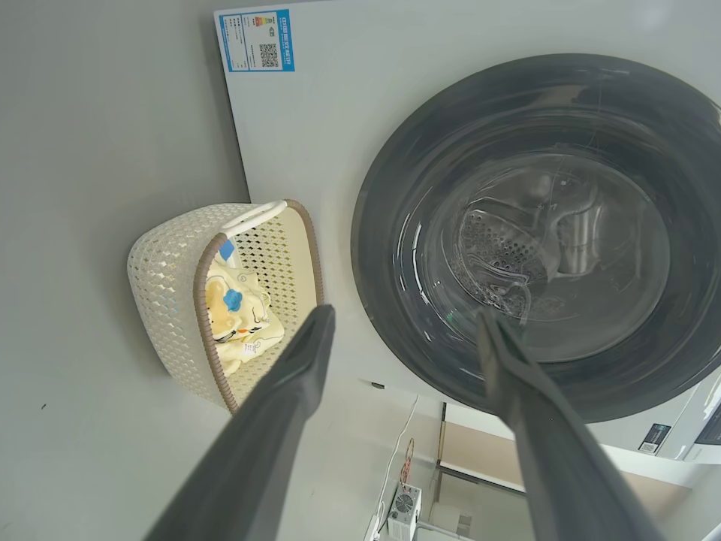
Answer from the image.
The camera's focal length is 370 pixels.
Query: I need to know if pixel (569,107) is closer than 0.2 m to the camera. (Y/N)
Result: N
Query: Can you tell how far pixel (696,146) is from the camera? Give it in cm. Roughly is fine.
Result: ~30 cm
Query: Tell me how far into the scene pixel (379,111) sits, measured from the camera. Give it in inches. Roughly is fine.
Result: ~17 in
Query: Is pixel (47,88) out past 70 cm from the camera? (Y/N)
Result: N
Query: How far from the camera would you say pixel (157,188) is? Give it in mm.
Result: ~508 mm
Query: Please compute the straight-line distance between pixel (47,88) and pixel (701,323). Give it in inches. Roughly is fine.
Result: ~29 in
